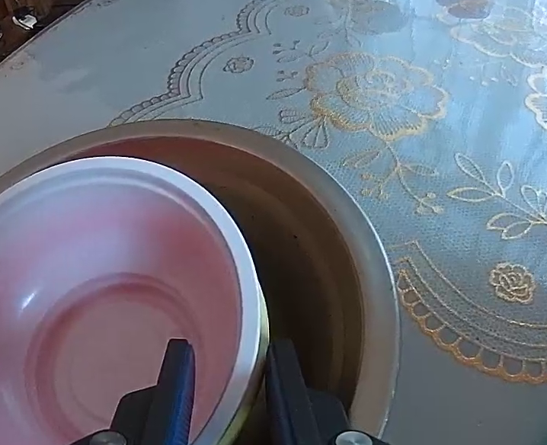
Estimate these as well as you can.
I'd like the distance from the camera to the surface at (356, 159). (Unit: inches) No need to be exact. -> 9 inches
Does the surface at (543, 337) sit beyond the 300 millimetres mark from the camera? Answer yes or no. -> no
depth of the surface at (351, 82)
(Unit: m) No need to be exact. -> 0.28 metres
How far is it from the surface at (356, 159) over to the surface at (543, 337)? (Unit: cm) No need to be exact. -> 13 centimetres
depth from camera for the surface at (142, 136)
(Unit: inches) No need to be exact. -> 7 inches
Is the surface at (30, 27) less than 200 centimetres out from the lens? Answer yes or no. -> yes
